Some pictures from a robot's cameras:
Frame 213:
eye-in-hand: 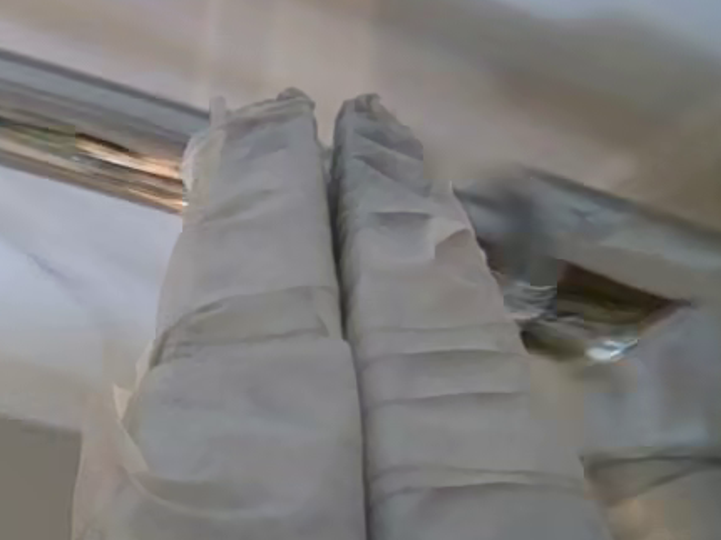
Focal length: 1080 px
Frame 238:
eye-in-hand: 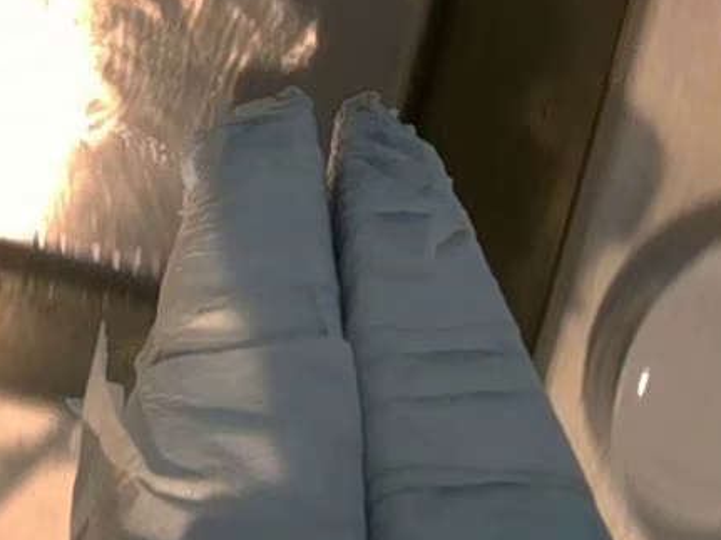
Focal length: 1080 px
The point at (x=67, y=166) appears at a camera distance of 53.3 centimeters.
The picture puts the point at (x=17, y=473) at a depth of 32.9 centimeters.
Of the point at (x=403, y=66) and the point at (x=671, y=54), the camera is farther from the point at (x=403, y=66).
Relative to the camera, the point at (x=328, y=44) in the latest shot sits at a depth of 55.7 centimeters.
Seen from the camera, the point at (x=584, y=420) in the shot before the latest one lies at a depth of 28.5 centimeters.
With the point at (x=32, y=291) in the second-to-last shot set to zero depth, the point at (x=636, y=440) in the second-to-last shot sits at -19.9 centimeters.
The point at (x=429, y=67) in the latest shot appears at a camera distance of 55.0 centimeters.
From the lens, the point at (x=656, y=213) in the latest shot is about 36.2 centimeters away.
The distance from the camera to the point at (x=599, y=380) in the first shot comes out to 28.8 centimeters.
